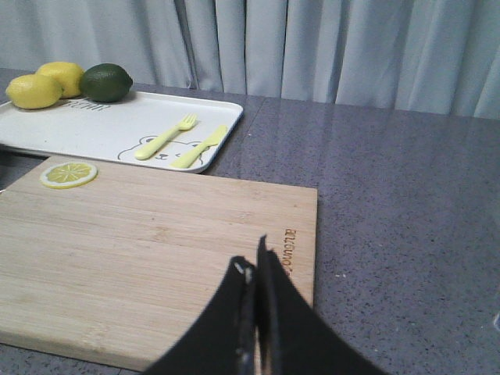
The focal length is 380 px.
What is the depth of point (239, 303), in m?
0.09
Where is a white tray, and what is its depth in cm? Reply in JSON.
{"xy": [83, 128], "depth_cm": 59.6}
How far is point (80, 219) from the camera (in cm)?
37.4
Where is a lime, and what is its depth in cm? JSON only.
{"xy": [106, 82], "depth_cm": 66.5}
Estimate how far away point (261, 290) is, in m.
0.09
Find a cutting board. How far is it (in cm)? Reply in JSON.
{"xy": [113, 262], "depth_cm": 32.5}
